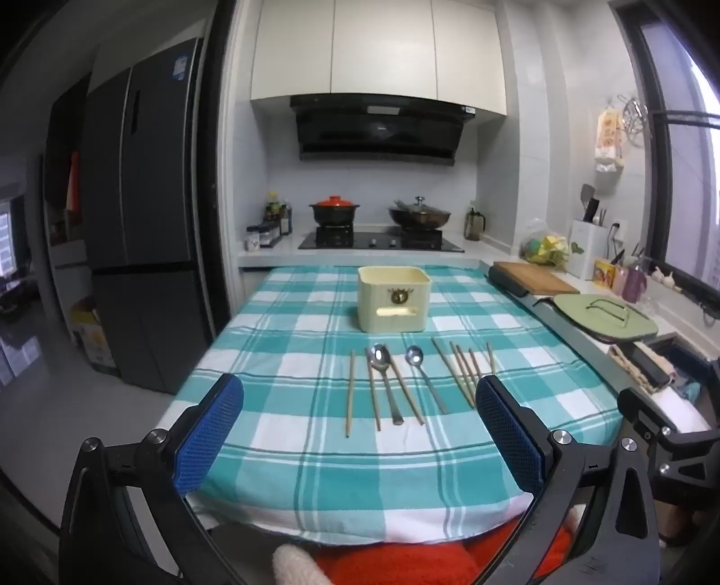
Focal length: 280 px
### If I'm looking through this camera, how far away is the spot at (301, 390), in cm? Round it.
Approx. 45 cm

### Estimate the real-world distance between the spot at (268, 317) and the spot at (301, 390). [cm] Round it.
Approx. 30 cm

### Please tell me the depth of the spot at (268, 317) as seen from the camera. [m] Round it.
Approx. 0.69 m

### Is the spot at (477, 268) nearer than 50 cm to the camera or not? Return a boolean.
False

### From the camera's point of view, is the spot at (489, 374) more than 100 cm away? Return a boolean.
False

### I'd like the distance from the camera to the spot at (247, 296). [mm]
Approx. 1146 mm

